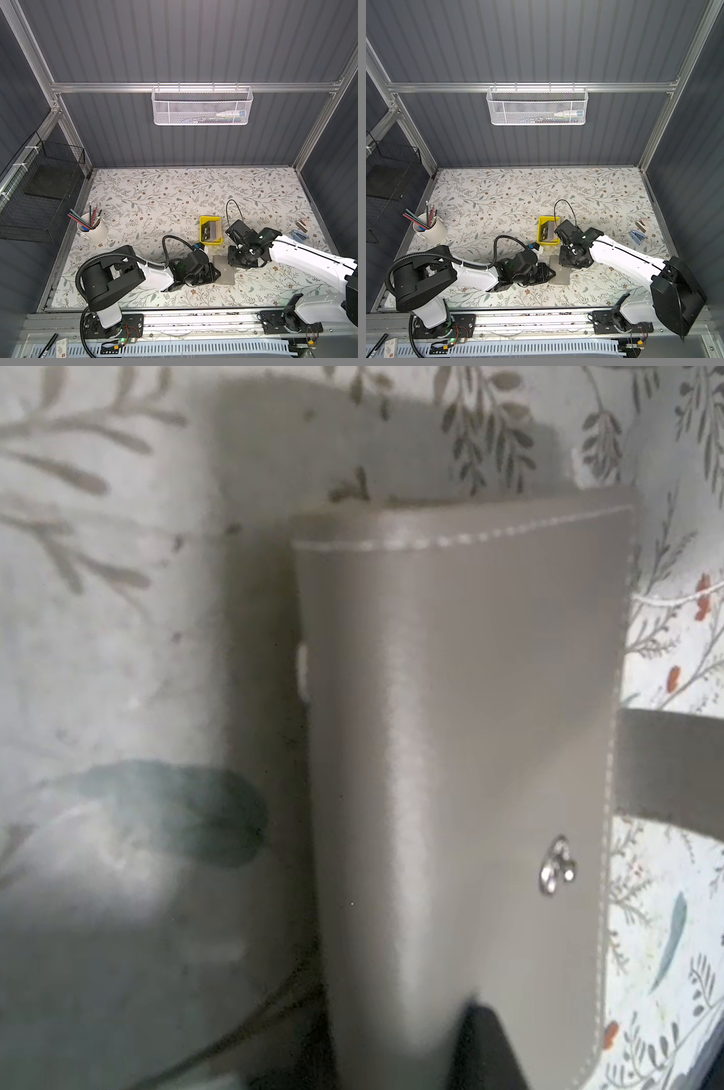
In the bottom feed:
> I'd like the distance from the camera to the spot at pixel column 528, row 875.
9.6 cm
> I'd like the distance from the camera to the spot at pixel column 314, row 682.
6.4 cm
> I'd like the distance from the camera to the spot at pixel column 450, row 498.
10.1 cm
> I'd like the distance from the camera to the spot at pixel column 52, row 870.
6.9 cm
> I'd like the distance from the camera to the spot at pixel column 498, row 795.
8.4 cm
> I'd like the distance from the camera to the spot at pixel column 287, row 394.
7.8 cm
